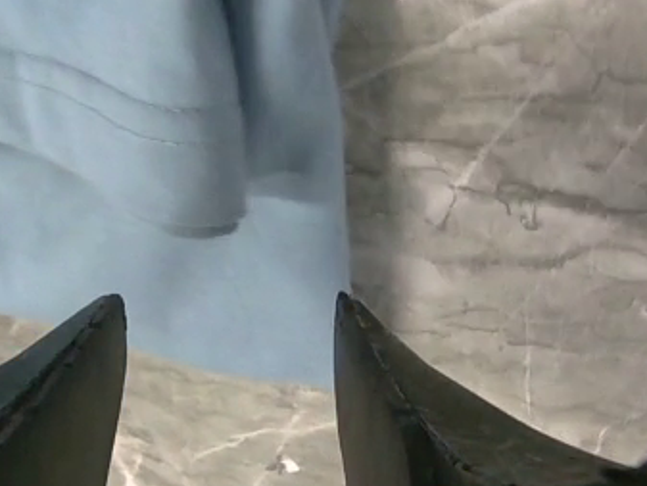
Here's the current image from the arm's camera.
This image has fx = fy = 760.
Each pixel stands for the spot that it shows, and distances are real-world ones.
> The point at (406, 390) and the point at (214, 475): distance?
21 centimetres
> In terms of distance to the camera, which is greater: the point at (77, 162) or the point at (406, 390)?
The point at (77, 162)
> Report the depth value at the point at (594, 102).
16 centimetres
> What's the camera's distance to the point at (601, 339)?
19 centimetres
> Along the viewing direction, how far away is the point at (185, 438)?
28 centimetres
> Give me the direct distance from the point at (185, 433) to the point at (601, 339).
16 centimetres
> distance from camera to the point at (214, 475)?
29 centimetres
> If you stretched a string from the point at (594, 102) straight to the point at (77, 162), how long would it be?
11 centimetres
